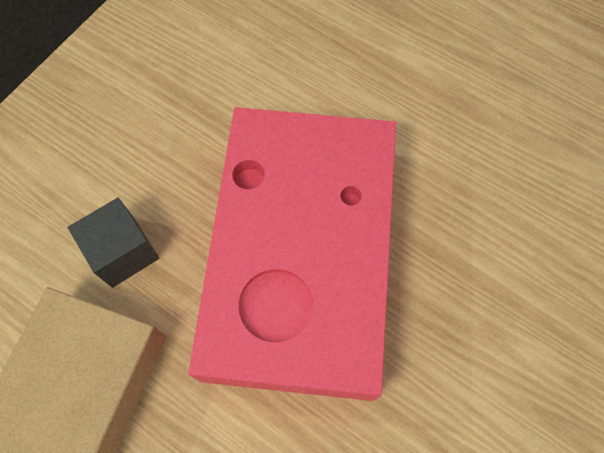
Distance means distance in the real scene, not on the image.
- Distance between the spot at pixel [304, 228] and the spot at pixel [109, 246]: 112 mm
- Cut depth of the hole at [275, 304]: 6 mm
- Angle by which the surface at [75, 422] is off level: 0°
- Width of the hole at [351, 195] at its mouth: 12 mm
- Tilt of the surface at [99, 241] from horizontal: 0°
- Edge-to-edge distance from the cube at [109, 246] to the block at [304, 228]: 39 mm
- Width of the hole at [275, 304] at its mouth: 40 mm
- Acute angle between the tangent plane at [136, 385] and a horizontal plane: 90°
